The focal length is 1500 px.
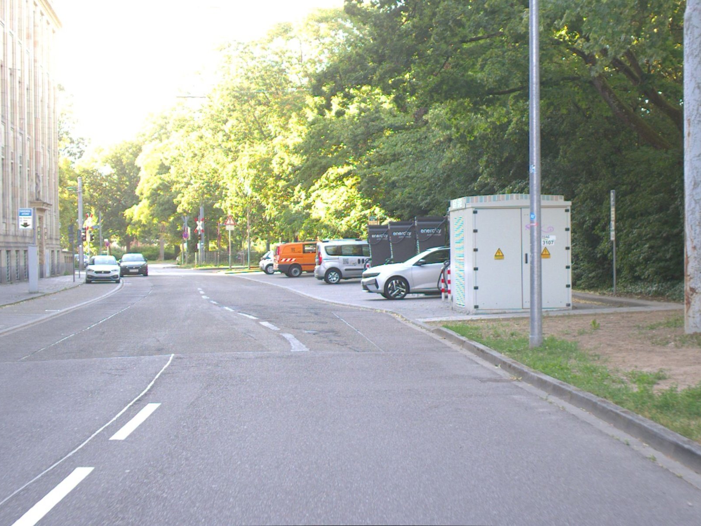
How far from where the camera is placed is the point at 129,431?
12350 millimetres

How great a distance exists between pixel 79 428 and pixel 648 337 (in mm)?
10866

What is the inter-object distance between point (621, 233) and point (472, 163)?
18.8 meters

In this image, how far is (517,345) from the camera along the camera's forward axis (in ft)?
70.3

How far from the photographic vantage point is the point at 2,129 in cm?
6307

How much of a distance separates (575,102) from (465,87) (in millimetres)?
4118

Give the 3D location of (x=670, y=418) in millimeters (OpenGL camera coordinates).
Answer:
(2551, -1234, -11964)

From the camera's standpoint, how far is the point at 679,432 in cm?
1110

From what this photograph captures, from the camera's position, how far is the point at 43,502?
29.5 feet

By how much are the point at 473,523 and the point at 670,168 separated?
28.3 meters

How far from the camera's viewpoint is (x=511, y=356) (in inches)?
767

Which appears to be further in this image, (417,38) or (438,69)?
(438,69)

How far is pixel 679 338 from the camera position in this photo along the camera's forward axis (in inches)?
817

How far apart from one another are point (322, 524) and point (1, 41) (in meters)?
57.7

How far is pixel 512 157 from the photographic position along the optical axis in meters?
45.2

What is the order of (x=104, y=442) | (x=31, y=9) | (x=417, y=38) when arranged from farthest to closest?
1. (x=31, y=9)
2. (x=417, y=38)
3. (x=104, y=442)

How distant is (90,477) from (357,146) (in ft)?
214

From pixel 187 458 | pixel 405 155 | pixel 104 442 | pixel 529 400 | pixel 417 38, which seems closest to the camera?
pixel 187 458

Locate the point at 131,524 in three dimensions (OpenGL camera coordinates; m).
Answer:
(-1.20, -1.43, -8.27)

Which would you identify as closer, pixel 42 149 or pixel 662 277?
pixel 662 277

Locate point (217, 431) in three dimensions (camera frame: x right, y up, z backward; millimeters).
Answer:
(-1104, -1384, -12440)

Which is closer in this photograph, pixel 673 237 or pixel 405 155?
pixel 673 237

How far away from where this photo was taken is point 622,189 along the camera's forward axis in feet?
128
